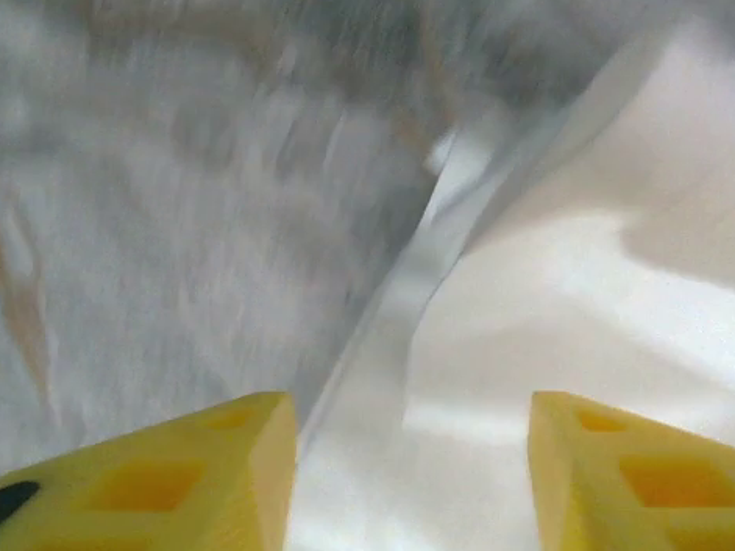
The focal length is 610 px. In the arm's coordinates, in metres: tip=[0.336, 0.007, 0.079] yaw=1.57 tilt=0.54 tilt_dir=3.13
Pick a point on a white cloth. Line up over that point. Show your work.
White cloth: at (684, 266)
Spot straight below the gripper: (409, 358)
Gap right in the image: about 0.069 m
Gap up in the image: about 0.023 m
Image right, in the arm's axes = (cos(yaw), sin(yaw)) = (cos(1.57), sin(1.57)) = (0.001, 1.000)
Image up, in the arm's axes = (-sin(yaw), cos(yaw)) = (-1.000, 0.001)
Move = gap right * image right + gap up * image up = 0.069 * (0.001, 1.000) + 0.023 * (-1.000, 0.001) = (-0.023, 0.069) m
New position = tip + move = (0.336, 0.007) + (-0.023, 0.069) = (0.313, 0.076) m
Distance to move = sqrt((-0.023)^2 + 0.069^2) = 0.073 m
Already lined up (within 0.02 m)? 0.073 >= 0.02, so no
